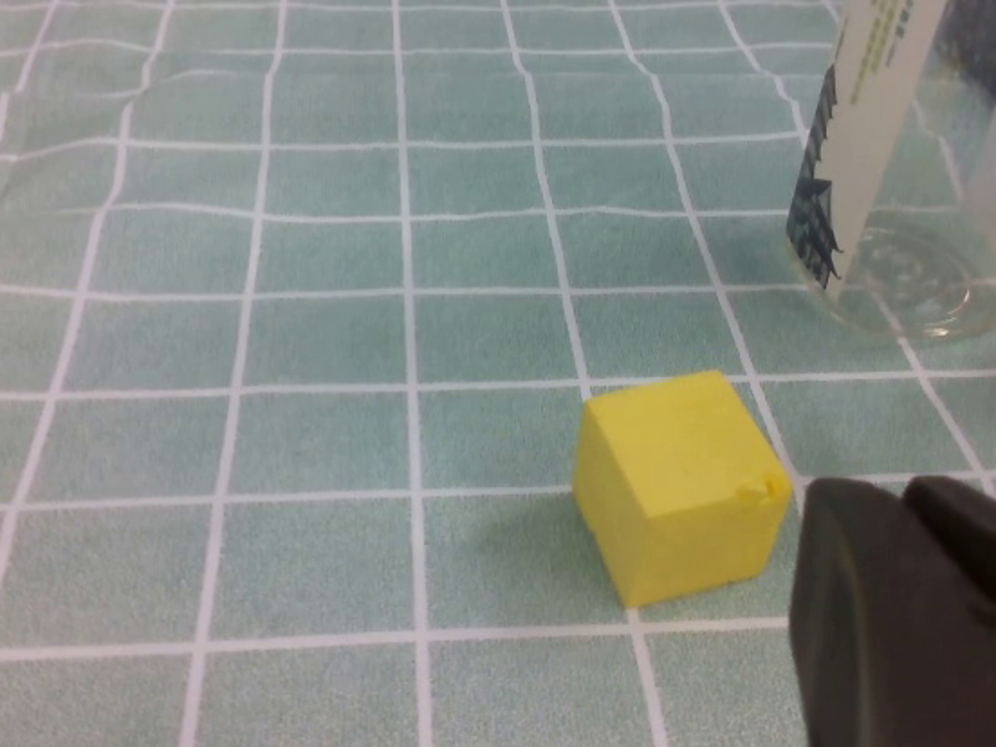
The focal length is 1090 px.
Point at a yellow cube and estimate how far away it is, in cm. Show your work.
Location: (679, 486)
Opposite edges: (656, 382), (708, 589)
Apparent span = sqrt((708 - 656)**2 + (589 - 382)**2) = 213 px
Physical span ~ 4.8 cm
Depth = focal length * physical span / apparent span = 1090 * 4.8 / 213 = 24.6 cm
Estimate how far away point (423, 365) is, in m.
0.304
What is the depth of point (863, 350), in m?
0.314
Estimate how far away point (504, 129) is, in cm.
39.7
